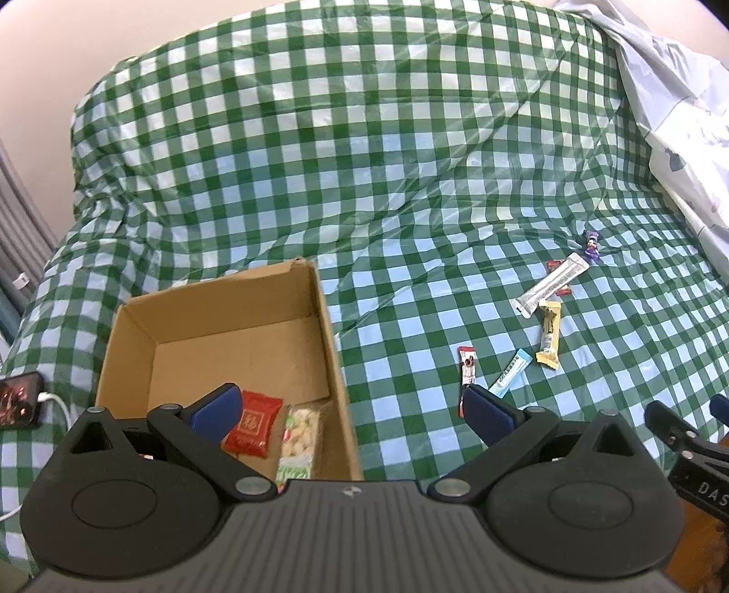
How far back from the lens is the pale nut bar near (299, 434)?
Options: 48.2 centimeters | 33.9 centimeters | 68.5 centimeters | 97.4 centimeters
33.9 centimeters
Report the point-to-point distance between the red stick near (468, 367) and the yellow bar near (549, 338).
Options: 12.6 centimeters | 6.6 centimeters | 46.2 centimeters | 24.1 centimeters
12.6 centimeters
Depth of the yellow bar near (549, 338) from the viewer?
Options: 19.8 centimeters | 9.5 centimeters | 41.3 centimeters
41.3 centimeters
